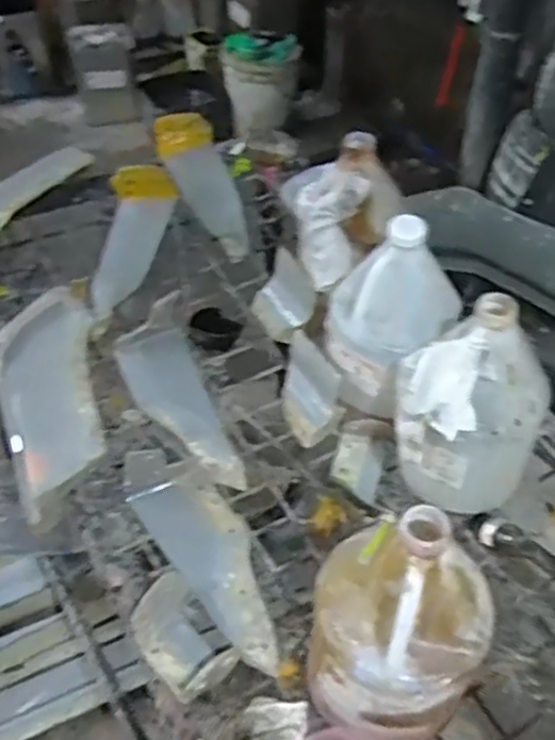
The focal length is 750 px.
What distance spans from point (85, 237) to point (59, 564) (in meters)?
0.68

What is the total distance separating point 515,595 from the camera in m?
0.85

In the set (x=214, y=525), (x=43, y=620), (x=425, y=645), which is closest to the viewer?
(x=425, y=645)

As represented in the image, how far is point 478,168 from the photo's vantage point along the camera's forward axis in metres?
2.46

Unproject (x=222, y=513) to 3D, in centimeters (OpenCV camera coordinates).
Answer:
(-6.7, 17.6, 92.0)

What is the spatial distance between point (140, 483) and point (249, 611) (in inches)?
8.52

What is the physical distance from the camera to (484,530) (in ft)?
2.86

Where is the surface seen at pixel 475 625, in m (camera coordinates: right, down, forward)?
(0.167, 0.215, 0.613)

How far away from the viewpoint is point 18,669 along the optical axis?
1.54 meters

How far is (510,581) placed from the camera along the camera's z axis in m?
0.86

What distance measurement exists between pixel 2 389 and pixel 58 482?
20.4cm

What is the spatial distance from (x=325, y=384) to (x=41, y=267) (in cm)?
58.7

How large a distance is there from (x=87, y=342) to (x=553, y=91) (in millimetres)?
1610

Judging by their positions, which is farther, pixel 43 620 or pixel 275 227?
pixel 43 620

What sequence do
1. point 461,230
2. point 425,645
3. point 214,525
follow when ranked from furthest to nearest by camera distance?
1. point 461,230
2. point 214,525
3. point 425,645

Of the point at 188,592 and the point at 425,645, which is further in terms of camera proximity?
the point at 188,592

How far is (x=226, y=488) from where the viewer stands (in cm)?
96.0

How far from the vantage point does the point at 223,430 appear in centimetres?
102.4

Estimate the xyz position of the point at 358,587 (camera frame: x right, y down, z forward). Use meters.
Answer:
(0.068, 0.181, 0.616)

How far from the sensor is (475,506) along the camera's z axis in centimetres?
87.5

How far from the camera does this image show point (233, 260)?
118.3 cm

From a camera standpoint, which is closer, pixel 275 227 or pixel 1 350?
pixel 1 350

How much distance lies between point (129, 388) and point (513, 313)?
0.56 m
